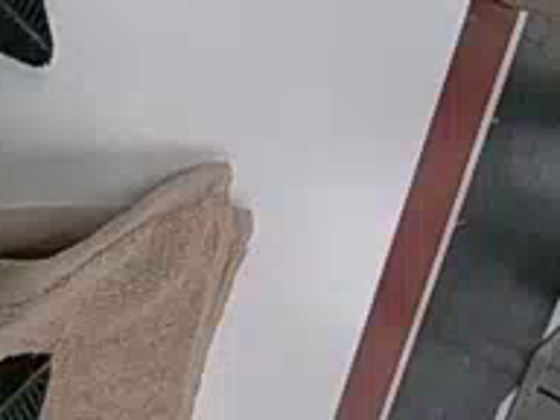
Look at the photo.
**i need the depth for the spot at pixel (328, 53)
Report lengths in inches.**
around 13.3 inches

**Let me know whether the spot at pixel (398, 325) is farther from the camera than 200 inches. Return a boolean.**
false

**For the log: distance between the spot at pixel (430, 27) and the spot at pixel (42, 83)? Report lengths in inches.**
around 10.0 inches

**Pick the farther one: the spot at pixel (42, 83) or the spot at pixel (430, 27).**
the spot at pixel (430, 27)

**Work out how far the spot at pixel (328, 255) is from the camera's viewpoint. Report lengths in inches.**
around 16.2 inches

**Which object, the spot at pixel (389, 144) or the spot at pixel (453, 255), has more distance to the camera?**
the spot at pixel (453, 255)

**What's the length of the vector from the spot at pixel (328, 255) to the spot at pixel (389, 144)? Report lengths in inches.**
around 3.3 inches

**Measure the spot at pixel (453, 255) to the spot at pixel (328, 53), straight line. Report lengths in inches.**
around 122.0 inches

